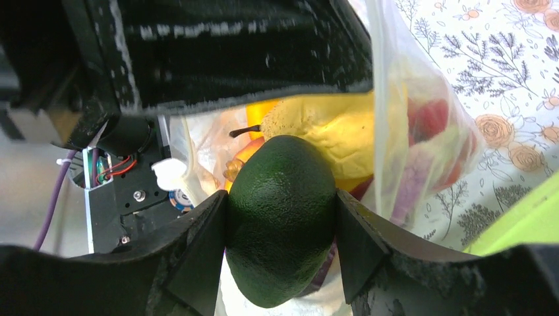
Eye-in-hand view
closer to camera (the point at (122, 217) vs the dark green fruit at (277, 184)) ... dark green fruit at (277, 184)
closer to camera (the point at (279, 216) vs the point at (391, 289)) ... point at (391, 289)
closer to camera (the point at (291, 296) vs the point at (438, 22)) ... point at (291, 296)
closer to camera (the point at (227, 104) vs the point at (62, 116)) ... point at (62, 116)
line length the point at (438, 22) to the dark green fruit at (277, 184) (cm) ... 35.5
